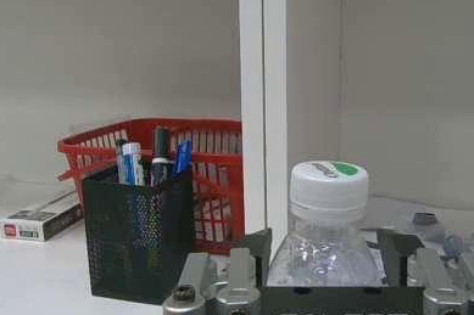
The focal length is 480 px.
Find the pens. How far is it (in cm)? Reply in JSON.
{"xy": [161, 148], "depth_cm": 45.9}
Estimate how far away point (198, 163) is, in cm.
47.0
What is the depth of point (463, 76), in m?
0.57
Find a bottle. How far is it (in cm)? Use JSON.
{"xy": [328, 237], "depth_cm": 20.1}
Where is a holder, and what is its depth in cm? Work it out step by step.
Position in the image: (139, 235)
Edges: (87, 239), (195, 234)
Apparent size = √((195 - 87)² + (239 - 234)²) = 108 px
Real size ≈ 9.7 cm
Distance from the camera = focal length × real size / apparent size = 480 × 9.7 / 108 = 43.1 cm
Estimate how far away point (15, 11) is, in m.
0.70
